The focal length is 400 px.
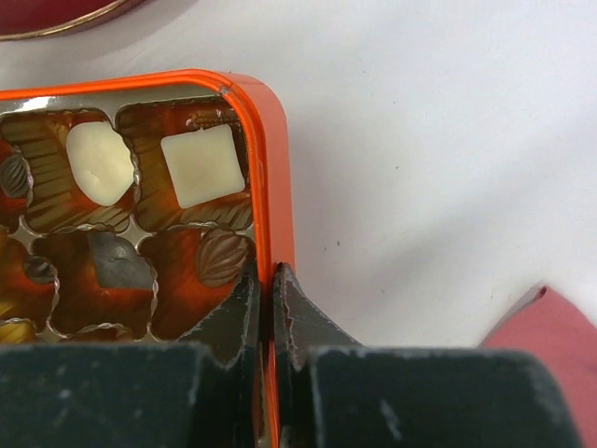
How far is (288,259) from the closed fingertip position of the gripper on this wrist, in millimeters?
26

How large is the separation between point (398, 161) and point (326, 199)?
0.049m

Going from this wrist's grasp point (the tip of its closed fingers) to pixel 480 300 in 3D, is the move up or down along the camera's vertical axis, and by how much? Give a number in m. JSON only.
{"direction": "down", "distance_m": 0.030}

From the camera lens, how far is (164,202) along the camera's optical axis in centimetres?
16.1

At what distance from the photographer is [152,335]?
0.174m

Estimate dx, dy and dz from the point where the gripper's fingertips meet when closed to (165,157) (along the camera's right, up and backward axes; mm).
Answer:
(-40, 43, -3)

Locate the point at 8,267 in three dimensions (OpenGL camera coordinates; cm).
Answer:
(-14.1, -2.1, -18.6)

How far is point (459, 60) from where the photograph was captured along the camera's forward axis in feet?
0.800

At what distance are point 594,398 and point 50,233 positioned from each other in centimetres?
32.4

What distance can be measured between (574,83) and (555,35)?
3.1cm

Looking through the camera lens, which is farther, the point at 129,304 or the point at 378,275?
the point at 378,275

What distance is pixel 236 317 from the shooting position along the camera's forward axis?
0.091 m

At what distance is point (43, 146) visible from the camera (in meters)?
0.161

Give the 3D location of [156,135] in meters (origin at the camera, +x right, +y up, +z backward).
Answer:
(-0.055, 0.034, -0.153)

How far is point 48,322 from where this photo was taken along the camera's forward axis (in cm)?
18.0

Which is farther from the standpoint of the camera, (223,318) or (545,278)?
(545,278)

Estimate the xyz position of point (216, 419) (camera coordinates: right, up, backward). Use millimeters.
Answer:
(-9, -21, -43)

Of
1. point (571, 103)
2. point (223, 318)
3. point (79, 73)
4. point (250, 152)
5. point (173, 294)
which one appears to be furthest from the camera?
point (571, 103)

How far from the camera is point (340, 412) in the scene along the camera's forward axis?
1.22 inches

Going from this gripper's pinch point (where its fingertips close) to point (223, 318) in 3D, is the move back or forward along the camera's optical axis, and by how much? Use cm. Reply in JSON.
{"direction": "back", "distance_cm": 5.9}

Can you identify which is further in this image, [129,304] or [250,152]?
[129,304]

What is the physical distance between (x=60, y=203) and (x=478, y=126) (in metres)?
0.232

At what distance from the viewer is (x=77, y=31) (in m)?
0.215

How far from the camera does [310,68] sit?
23.7 centimetres

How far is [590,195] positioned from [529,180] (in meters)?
0.040

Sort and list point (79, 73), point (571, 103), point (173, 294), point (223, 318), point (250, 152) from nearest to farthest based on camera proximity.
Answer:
point (223, 318) → point (250, 152) → point (173, 294) → point (79, 73) → point (571, 103)
